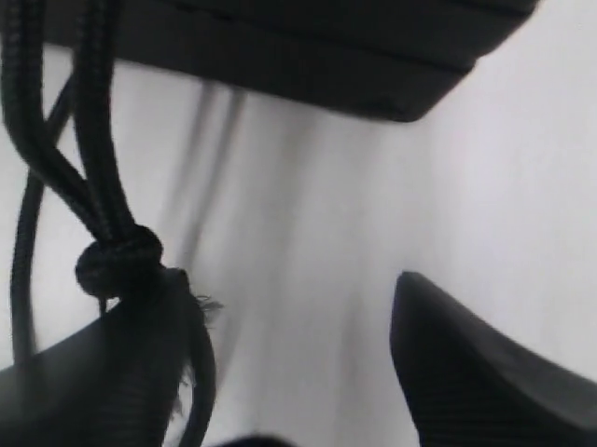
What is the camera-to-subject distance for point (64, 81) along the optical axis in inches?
9.14

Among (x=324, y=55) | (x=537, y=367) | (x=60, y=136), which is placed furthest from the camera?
(x=60, y=136)

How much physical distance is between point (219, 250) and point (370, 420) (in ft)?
0.342

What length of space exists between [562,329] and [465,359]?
174 millimetres

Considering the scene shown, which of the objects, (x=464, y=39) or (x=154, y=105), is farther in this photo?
(x=154, y=105)

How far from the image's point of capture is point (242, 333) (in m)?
0.214

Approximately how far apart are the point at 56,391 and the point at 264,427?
0.517 feet

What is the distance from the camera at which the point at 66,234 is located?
219mm

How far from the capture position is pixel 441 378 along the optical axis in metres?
0.096

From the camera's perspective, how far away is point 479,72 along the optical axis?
0.249 metres

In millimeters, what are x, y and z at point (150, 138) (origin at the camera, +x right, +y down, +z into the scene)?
(-73, -32, 230)

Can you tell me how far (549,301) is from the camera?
0.746 ft

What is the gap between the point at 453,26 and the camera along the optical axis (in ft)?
0.491

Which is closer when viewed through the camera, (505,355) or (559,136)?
(505,355)

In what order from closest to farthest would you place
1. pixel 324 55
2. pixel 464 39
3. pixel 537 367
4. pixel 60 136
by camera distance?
pixel 537 367 < pixel 464 39 < pixel 324 55 < pixel 60 136

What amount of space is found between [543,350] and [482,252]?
5.3cm

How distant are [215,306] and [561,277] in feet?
0.559

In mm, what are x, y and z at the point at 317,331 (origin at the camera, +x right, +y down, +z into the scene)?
(10, 60, 216)

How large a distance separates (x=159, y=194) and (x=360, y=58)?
11.5cm

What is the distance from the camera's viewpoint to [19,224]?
0.713 feet

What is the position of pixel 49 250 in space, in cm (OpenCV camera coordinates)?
(-11.5, 2.3, 21.7)

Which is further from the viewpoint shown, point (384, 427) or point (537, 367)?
point (384, 427)

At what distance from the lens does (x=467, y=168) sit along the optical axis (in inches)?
9.37
